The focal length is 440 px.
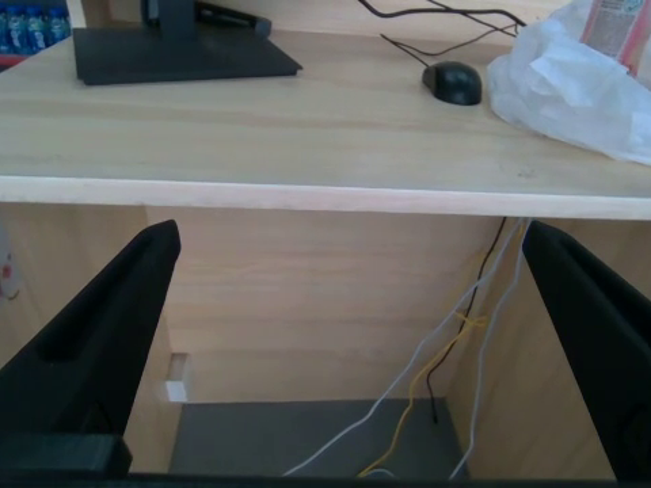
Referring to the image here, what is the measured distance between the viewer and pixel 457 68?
18.69 inches

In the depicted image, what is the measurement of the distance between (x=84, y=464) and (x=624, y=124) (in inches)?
15.60

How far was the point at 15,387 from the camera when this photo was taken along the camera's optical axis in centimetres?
7.2

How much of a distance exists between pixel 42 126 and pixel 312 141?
20.4cm

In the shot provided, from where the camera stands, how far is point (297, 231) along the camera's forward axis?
0.871m

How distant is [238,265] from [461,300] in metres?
0.514

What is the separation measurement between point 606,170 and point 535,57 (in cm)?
10.9

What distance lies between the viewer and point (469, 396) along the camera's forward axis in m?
1.089

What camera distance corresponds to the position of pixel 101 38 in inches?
18.55

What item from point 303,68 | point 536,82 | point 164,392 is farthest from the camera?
point 164,392

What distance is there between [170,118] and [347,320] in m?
0.755

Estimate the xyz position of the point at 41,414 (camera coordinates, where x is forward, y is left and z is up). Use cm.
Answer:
(6.7, 4.4, -2.6)

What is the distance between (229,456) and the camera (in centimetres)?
108.9

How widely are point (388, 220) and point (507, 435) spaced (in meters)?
0.532

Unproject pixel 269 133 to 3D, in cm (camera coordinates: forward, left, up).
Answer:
(35.8, 4.6, 8.9)

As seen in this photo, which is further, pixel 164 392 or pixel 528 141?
pixel 164 392

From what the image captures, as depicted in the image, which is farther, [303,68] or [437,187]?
[303,68]

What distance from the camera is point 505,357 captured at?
94.7 centimetres

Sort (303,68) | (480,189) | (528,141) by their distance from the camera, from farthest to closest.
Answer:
(303,68), (528,141), (480,189)

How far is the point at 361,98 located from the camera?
1.457 ft

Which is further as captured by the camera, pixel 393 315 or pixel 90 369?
pixel 393 315

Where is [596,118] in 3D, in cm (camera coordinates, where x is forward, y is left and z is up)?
(35.2, -21.5, 10.0)

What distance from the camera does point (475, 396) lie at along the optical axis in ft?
3.502
